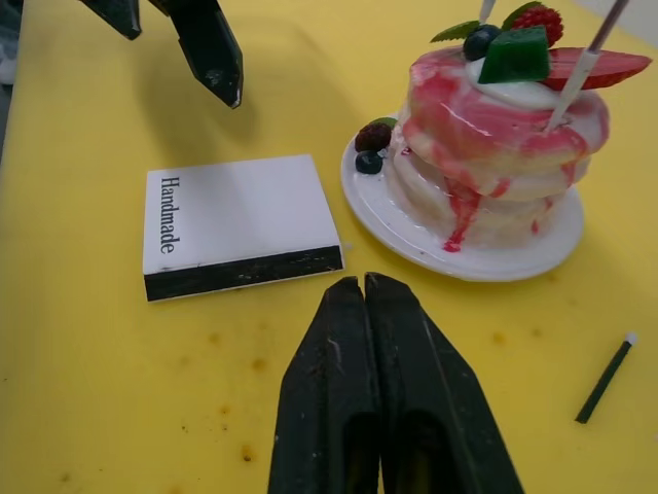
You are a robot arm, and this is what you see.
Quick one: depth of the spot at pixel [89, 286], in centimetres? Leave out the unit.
16.5
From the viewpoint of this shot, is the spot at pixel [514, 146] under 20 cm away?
yes
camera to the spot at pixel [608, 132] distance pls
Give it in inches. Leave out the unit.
5.9
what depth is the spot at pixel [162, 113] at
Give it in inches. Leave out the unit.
9.4
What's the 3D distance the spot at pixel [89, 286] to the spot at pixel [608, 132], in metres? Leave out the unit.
0.214
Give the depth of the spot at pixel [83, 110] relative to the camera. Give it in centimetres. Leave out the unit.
23.3
